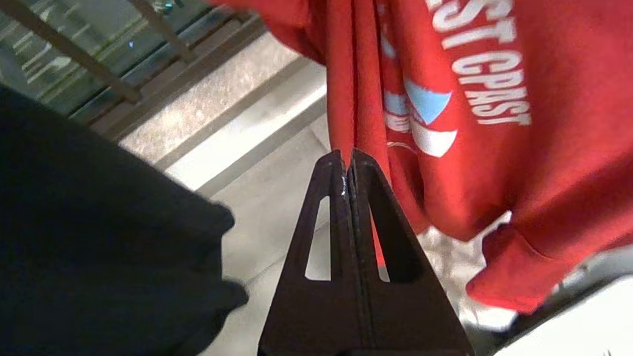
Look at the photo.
Prompt: Distance from camera: which is greater, the spot at (118, 70) or the spot at (238, 250)?
Response: spot at (238, 250)

Prompt: Distance from camera: which is greater, the spot at (559, 304) or the spot at (300, 132)?
Response: spot at (300, 132)

Prompt: Distance from camera: which is greater, the spot at (294, 165) or the spot at (199, 225)?
Response: spot at (294, 165)

Prompt: At what distance from the camera does the spot at (296, 160) appear? Measure in cm. Number only.
Response: 102.8

Prompt: I'm wondering how far the spot at (199, 225) is from the spot at (118, 70). Measure in cm. Number only.
Response: 50.0

Prompt: In three-dimensional space, how far apart are the spot at (238, 250) and the spot at (296, 160)? Measure in cm. Number only.
Response: 27.2

